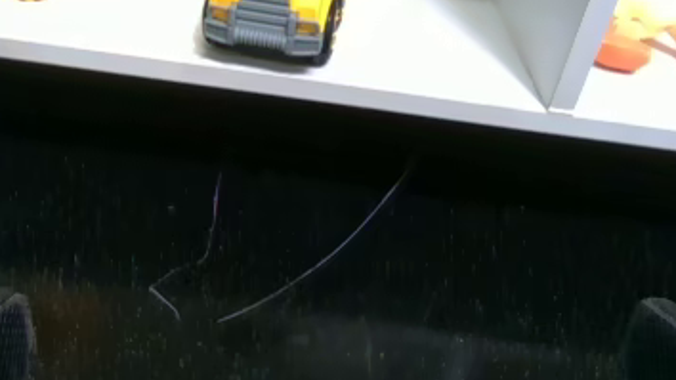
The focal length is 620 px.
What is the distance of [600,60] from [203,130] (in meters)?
0.242

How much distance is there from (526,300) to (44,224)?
253mm

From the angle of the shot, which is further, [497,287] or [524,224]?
[524,224]

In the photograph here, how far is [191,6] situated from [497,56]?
6.70 inches

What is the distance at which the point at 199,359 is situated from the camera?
270mm

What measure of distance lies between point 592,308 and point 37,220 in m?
0.294

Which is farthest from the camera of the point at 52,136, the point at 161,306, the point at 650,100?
the point at 52,136

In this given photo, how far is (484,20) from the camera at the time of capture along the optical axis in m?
0.379

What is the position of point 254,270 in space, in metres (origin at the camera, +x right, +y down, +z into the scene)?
(-0.043, 0.040, 0.316)

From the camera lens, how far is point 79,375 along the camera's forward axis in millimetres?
254

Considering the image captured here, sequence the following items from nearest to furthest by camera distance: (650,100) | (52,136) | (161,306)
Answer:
(161,306)
(650,100)
(52,136)

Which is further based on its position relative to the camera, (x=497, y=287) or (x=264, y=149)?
(x=264, y=149)

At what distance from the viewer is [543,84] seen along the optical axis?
306mm

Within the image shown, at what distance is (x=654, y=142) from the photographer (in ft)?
1.008

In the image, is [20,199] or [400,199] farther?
[400,199]

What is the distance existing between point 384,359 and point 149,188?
0.166m

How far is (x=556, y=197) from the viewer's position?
405mm

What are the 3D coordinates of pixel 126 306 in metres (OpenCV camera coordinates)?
(-0.099, 0.054, 0.286)

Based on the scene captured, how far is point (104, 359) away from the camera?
26.2cm

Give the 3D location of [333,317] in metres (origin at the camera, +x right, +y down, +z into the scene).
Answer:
(-0.003, 0.060, 0.300)

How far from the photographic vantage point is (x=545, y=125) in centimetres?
30.2

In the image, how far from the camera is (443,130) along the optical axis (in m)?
0.450

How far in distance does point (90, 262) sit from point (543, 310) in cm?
22.8
